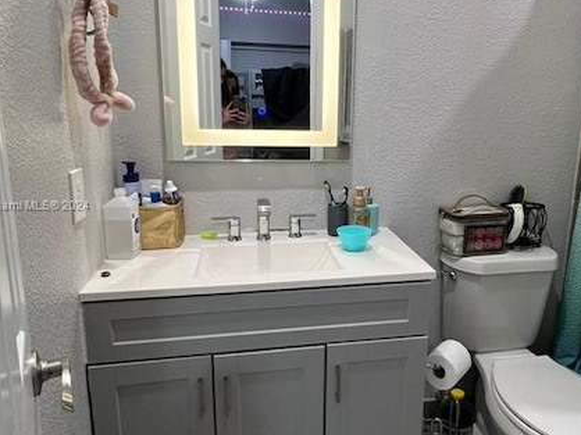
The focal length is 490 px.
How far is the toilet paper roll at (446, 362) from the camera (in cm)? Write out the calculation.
Endpoints: (448, 340), (448, 392)
Real size ≈ 16.9 cm
Size in pixels = 392 - 340 = 52 px
Distance = focal length * real size / size in pixels = 490 * 16.9 / 52 = 159.2 cm
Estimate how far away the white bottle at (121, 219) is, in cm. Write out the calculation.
Endpoints: (119, 188), (122, 260)
Real size ≈ 21.3 cm
Size in pixels = sqrt((122 - 119)^2 + (260 - 188)^2) = 72 px
Distance = focal length * real size / size in pixels = 490 * 21.3 / 72 = 145.0 cm
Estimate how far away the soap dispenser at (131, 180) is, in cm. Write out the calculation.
Endpoints: (133, 160), (139, 205)
Real size ≈ 13.9 cm
Size in pixels = sqrt((139 - 133)^2 + (205 - 160)^2) = 45 px
Distance = focal length * real size / size in pixels = 490 * 13.9 / 45 = 151.4 cm
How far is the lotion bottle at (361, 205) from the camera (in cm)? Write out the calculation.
Endpoints: (360, 185), (359, 226)
Real size ≈ 14.2 cm
Size in pixels = sqrt((360 - 359)^2 + (226 - 185)^2) = 41 px
Distance = focal length * real size / size in pixels = 490 * 14.2 / 41 = 169.7 cm
